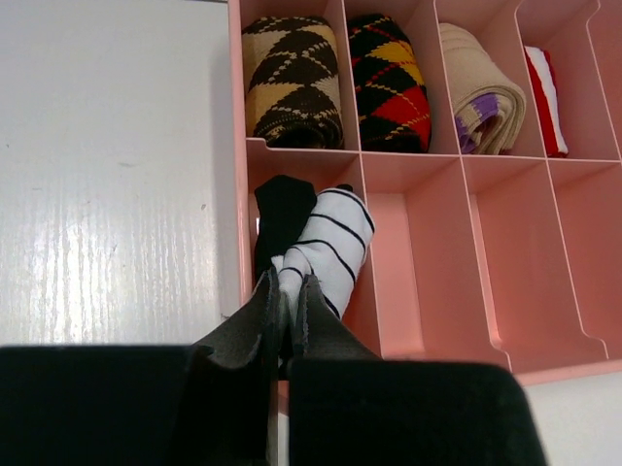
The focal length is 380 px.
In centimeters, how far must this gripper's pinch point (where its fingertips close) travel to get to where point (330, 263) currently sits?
1.6

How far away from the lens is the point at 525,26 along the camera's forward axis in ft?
0.876

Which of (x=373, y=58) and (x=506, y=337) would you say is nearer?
(x=373, y=58)

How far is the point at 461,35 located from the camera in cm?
24.7

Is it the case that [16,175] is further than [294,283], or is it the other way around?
[16,175]

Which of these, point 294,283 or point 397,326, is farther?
point 397,326

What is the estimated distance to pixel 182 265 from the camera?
22.6cm

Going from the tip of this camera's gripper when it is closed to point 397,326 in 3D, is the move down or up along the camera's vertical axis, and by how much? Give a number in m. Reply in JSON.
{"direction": "down", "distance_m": 0.041}

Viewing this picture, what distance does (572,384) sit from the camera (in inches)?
10.69

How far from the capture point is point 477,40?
0.265m

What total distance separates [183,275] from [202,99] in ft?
0.383

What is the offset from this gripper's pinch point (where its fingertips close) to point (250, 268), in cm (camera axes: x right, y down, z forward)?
(-1.8, -0.5, 0.3)

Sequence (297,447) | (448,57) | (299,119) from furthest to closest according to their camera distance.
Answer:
(448,57), (299,119), (297,447)

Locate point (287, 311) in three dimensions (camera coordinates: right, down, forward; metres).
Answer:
(-0.006, 0.021, 0.104)

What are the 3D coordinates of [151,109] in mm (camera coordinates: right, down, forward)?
(-101, -81, 241)

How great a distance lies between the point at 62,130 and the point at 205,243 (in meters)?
0.109

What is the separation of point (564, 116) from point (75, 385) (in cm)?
32.6

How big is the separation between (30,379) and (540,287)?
0.844 feet

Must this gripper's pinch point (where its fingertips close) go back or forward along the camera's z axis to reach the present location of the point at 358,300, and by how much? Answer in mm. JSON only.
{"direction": "forward", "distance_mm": 45}

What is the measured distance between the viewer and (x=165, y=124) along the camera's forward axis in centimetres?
24.1

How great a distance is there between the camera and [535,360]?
196 mm

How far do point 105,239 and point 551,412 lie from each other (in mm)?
315

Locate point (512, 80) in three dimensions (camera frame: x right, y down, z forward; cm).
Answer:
(13.0, -10.0, 24.1)

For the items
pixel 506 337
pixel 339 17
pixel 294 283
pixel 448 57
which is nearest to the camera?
pixel 294 283

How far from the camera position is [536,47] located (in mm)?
283

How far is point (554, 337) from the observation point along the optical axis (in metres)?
0.221

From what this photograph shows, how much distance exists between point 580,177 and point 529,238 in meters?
0.066
